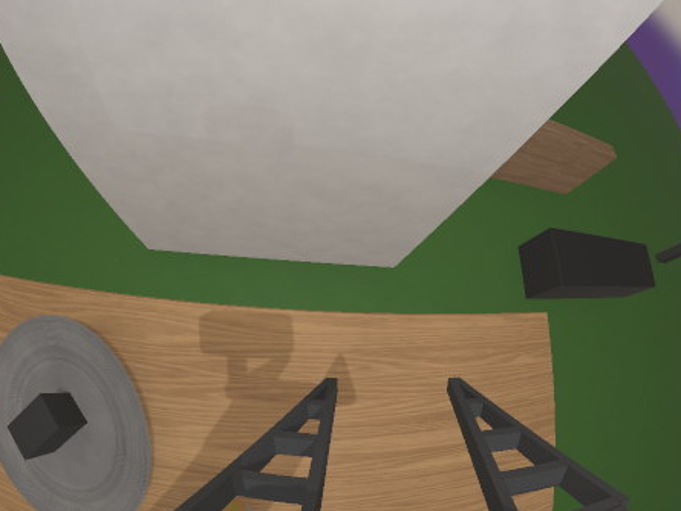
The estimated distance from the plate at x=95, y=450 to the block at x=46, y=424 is 6.9 centimetres.
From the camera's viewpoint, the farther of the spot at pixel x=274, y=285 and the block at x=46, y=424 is the spot at pixel x=274, y=285.
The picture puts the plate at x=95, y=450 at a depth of 25.1 centimetres.
